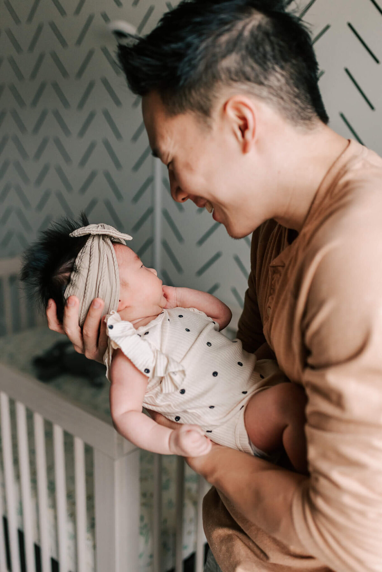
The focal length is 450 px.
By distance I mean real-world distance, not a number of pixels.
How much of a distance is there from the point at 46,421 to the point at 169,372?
119cm

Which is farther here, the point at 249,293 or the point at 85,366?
the point at 85,366

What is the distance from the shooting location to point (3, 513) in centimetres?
147

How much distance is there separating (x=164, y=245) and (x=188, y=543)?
3.88ft

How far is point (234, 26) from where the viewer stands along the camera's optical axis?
52cm

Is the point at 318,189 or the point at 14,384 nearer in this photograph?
the point at 318,189

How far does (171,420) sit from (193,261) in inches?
47.1

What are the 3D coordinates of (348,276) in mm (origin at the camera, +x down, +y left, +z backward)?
(-9, -157, -448)

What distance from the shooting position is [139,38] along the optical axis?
571 mm

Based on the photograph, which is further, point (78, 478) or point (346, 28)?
point (346, 28)

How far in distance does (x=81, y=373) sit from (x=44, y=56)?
1550 millimetres

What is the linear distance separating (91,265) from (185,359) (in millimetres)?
235

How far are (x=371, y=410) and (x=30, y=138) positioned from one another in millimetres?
2417

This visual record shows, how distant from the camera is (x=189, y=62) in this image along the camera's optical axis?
518 mm

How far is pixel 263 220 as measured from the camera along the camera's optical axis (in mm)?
624

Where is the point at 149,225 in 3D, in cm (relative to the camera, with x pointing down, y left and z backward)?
(-28, 19, -204)

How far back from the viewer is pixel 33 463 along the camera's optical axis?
1.48 meters

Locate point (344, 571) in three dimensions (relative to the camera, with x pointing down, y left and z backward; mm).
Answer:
(335, -180, -525)

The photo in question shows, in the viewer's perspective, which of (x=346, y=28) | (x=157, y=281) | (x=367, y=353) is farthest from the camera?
(x=346, y=28)

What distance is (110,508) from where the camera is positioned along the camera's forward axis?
983 mm

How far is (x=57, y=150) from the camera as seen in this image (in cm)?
231

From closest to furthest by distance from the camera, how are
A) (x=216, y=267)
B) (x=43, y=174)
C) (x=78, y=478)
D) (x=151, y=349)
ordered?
(x=151, y=349) < (x=78, y=478) < (x=216, y=267) < (x=43, y=174)

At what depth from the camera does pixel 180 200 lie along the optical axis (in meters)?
0.67
